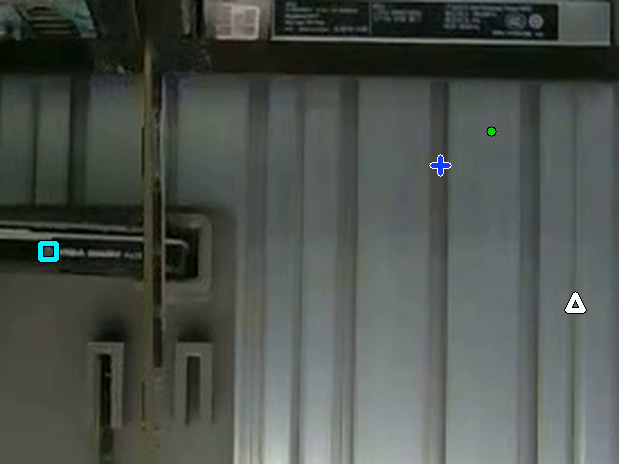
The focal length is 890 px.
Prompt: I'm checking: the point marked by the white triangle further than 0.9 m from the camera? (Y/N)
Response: N

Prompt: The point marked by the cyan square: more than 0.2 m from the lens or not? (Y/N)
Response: Y

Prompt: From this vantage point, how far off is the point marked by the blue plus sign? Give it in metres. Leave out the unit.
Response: 0.397

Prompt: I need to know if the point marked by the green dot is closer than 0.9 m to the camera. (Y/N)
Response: Y

